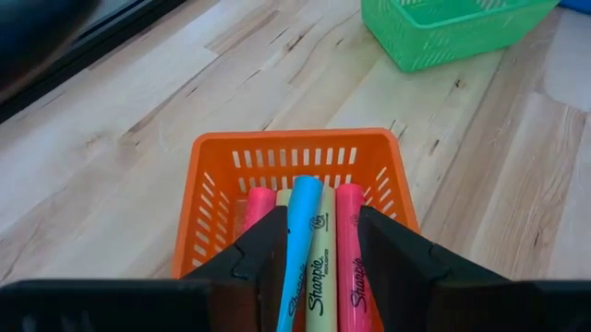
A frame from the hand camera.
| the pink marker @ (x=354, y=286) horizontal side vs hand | right |
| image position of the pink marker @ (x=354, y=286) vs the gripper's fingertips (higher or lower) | lower |
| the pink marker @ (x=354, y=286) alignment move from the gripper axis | 0.021 m right, then 0.060 m down |
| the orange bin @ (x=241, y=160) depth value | 0.180 m |
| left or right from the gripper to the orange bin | left |
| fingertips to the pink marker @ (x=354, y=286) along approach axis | 0.034 m |
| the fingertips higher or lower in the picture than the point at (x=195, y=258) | higher |
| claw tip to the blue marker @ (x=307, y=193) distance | 0.064 m |
